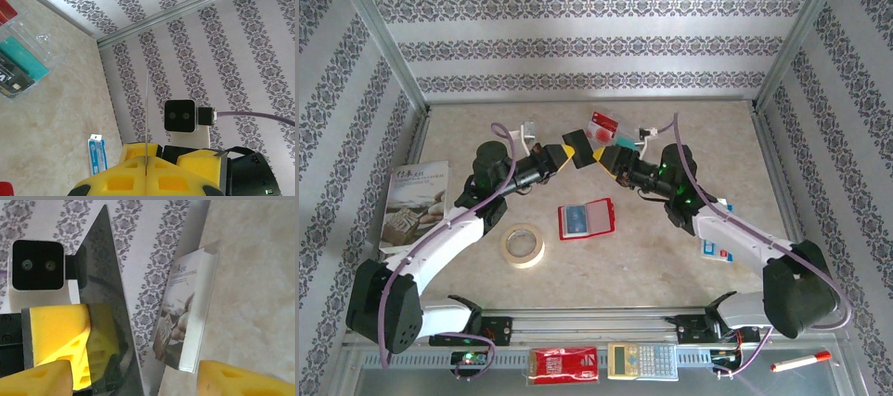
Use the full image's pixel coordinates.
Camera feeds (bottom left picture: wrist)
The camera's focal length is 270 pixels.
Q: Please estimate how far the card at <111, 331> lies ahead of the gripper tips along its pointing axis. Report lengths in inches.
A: Ignoring sideways offset, the card at <111, 331> is ahead of the fingertips along the gripper's axis by 1.1 inches.
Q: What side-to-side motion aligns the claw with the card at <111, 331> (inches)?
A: The left-right offset of the card at <111, 331> with respect to the end effector is 0.4 inches left.
